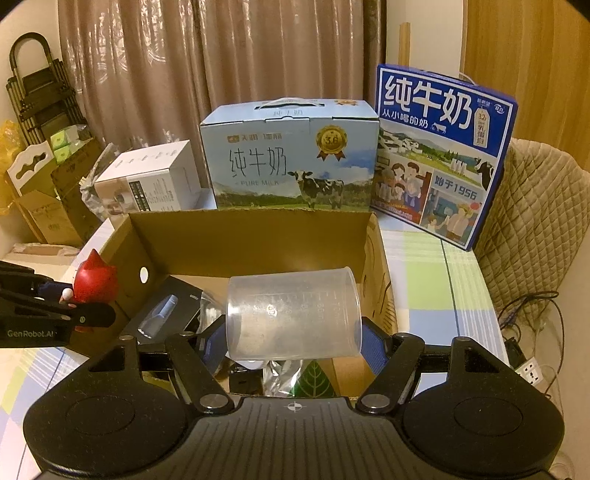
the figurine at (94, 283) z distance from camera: 175 mm
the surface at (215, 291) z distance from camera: 391 mm
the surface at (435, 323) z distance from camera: 336 mm
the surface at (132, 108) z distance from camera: 1193 mm
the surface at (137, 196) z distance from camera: 447 mm
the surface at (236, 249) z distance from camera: 362 mm
